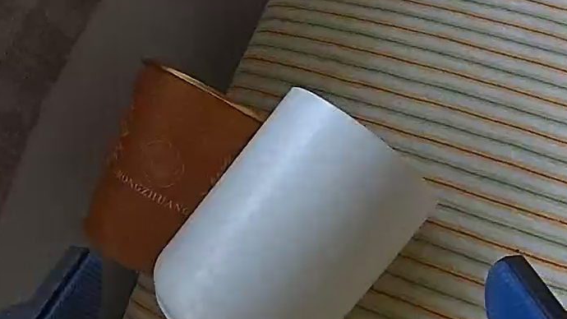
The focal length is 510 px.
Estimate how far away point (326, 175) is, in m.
0.163
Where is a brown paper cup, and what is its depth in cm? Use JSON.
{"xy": [184, 131], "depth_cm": 20.2}
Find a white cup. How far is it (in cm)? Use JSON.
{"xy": [316, 205], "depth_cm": 16.2}
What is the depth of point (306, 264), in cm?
16.2
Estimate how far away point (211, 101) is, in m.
0.202
